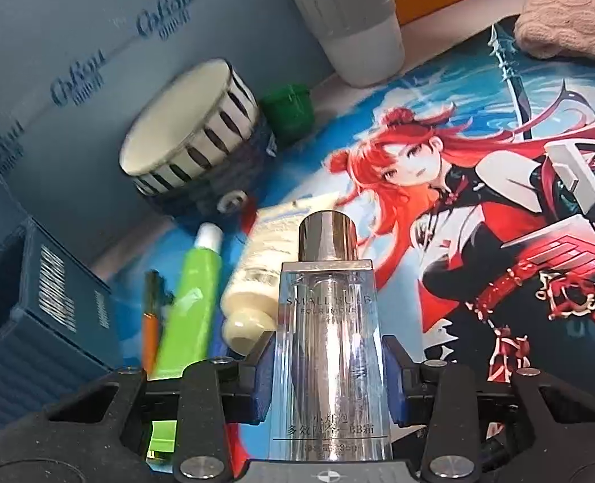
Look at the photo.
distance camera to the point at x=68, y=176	12.6 in.
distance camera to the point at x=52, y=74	10.8 in.
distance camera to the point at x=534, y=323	6.6 in.
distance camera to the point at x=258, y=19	13.1 in.
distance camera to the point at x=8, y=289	10.9 in.
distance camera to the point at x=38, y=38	10.0 in.
